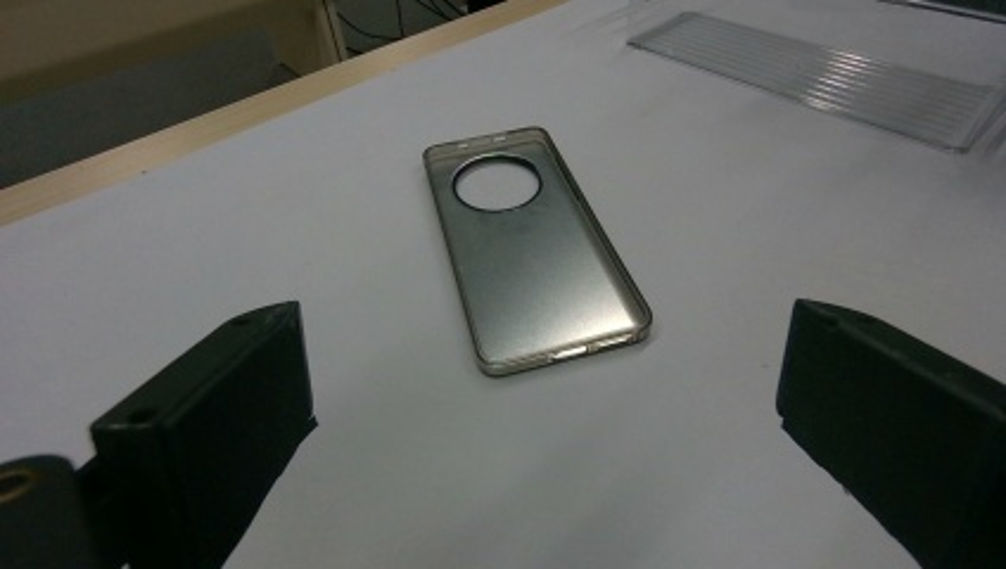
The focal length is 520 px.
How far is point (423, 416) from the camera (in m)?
0.207
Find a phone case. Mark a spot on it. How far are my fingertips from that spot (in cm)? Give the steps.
Where the fingertips would meet: pixel (546, 319), depth ≈ 11.4 cm
Phone case: pixel (535, 247), depth ≈ 27.3 cm
Forward = object depth - fingertip depth = 27.3 - 11.4 = 15.9 cm
Right of the fingertips ≈ 0.7 cm
Down from the fingertips ≈ -2.7 cm
Distance = sqrt(forward^2 + right^2 + down^2) = sqrt(15.9^2 + 0.7^2 + (-2.7)^2) = 16.1 cm
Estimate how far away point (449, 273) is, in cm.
26.3
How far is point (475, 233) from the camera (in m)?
0.282
